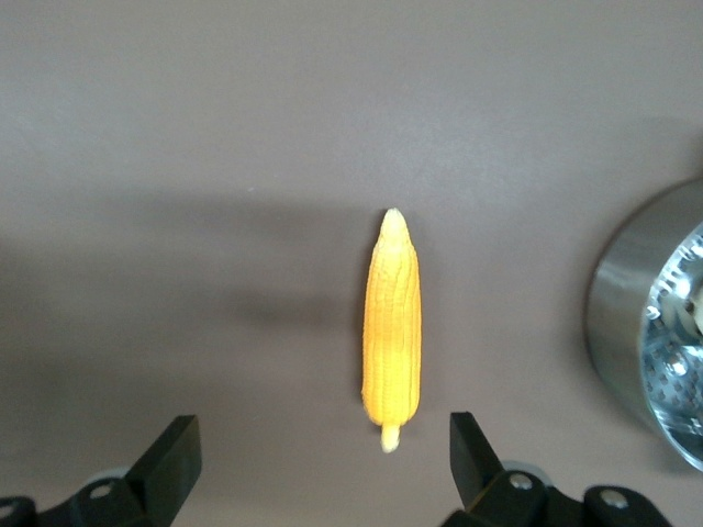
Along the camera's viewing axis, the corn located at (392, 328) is 325 mm out.
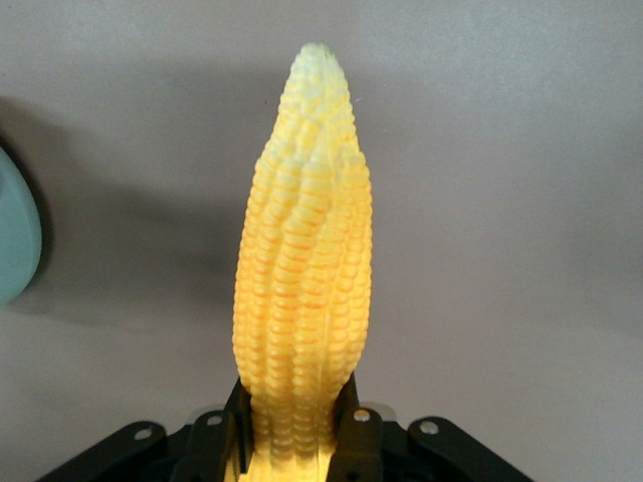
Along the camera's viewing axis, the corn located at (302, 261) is 113 mm out.
